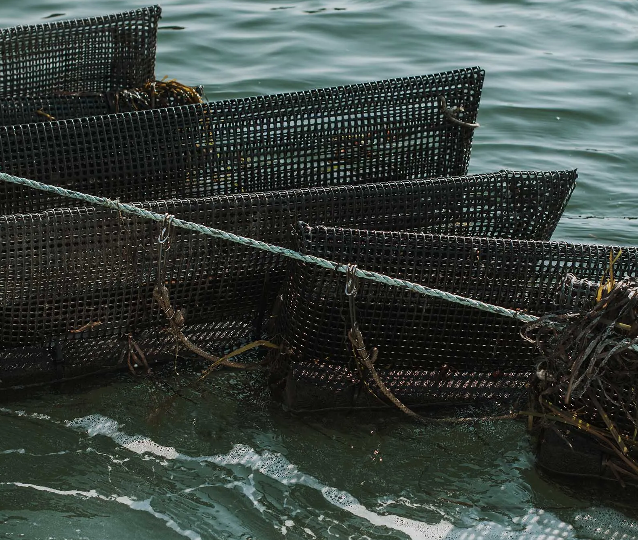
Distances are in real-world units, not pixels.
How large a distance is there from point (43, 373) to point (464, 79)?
2.92m

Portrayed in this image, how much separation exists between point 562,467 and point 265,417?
1.43 m

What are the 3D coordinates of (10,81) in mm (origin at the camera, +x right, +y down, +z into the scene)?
(-1900, -1161, 6721)

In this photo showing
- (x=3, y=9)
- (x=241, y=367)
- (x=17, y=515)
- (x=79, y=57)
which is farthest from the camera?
(x=3, y=9)

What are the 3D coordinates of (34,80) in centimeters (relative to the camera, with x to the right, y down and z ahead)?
(-178, -118, 681)

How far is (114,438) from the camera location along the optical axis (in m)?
5.11

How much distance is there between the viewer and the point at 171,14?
11130mm

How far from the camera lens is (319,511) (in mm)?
4731

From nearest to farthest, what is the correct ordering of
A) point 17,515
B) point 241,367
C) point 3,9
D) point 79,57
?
1. point 17,515
2. point 241,367
3. point 79,57
4. point 3,9

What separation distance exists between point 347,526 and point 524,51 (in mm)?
7144

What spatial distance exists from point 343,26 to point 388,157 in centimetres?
497

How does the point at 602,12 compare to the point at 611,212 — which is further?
the point at 602,12

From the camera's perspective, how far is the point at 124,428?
5175 mm

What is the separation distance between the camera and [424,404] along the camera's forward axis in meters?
5.33

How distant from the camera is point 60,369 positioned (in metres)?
5.30

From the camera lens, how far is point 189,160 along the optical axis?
19.8 ft

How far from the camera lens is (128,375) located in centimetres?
551

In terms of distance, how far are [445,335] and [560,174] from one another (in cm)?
112

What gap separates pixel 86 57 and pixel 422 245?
2970 mm

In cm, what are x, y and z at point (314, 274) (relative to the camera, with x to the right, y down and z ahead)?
(-2, 2, 496)

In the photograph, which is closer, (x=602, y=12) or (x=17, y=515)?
(x=17, y=515)

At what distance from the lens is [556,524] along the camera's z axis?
4730mm

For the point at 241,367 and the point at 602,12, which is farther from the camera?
the point at 602,12
